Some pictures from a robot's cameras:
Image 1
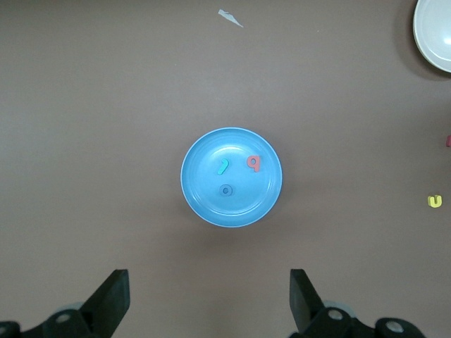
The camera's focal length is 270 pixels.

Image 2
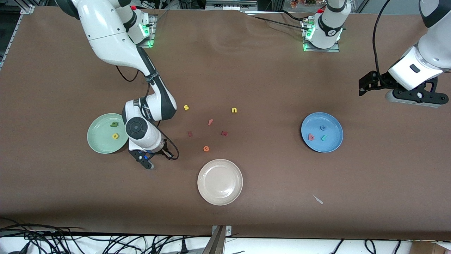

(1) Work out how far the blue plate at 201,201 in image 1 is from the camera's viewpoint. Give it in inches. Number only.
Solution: 21.6
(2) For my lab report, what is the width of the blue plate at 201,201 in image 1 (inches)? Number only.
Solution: 7.8
